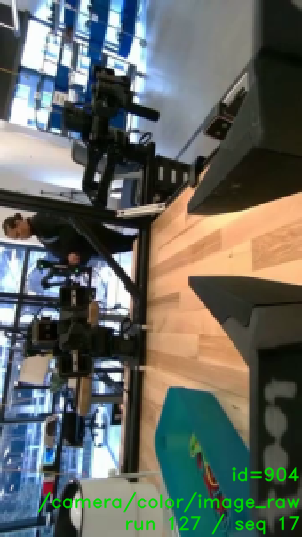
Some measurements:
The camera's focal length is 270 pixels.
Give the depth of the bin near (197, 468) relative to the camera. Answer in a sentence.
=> The depth is 0.42 m.
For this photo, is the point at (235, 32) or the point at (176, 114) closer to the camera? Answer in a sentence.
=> The point at (235, 32) is the nearer one.
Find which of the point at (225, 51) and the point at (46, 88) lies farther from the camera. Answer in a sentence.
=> The point at (46, 88), it's more distant.
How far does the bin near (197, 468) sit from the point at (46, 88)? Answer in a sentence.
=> The distance is about 4.91 m.
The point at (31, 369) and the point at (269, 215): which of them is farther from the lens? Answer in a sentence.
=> The point at (31, 369) is the farther one.
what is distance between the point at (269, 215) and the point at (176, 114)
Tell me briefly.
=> Roughly 3.28 m.
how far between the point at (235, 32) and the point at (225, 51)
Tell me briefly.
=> approx 0.14 m
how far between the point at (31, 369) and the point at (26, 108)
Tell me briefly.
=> roughly 3.65 m
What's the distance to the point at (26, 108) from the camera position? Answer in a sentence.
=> I'd say 3.96 m.
